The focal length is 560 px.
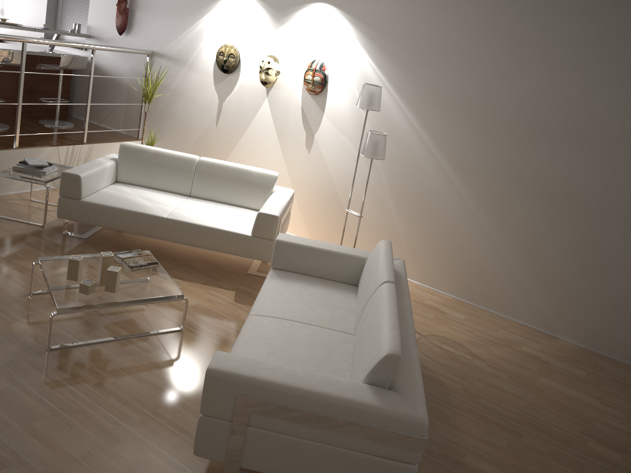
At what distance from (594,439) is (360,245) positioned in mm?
2488

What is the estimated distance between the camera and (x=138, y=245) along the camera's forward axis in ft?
15.7

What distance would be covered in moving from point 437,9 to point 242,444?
368 cm

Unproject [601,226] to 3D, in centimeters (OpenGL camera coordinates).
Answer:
(214, 8, -426)

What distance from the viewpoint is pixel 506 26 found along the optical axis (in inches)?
168

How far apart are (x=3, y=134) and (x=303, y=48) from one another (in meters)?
3.19

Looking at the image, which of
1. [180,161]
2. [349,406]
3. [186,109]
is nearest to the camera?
[349,406]

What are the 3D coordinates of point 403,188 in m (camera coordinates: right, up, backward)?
(0.78, 0.43, -4.99)

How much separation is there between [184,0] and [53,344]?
160 inches

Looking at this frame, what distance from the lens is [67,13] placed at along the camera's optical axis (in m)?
7.01

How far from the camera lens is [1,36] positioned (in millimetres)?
4725

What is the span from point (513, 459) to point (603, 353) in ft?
5.88

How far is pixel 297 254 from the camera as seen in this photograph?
3834 mm

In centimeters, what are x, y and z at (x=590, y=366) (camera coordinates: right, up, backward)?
(198, -92, -425)

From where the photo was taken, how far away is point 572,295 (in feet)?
14.7

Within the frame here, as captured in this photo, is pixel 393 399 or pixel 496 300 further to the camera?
pixel 496 300

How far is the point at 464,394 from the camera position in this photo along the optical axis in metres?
3.60

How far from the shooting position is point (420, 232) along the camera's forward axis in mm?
5000

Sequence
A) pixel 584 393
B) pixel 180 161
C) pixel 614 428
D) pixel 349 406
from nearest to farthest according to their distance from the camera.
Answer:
1. pixel 349 406
2. pixel 614 428
3. pixel 584 393
4. pixel 180 161

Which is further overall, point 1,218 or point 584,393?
point 1,218

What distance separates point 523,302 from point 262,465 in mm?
2971

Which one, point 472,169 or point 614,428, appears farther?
point 472,169

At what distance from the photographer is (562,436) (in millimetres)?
3381
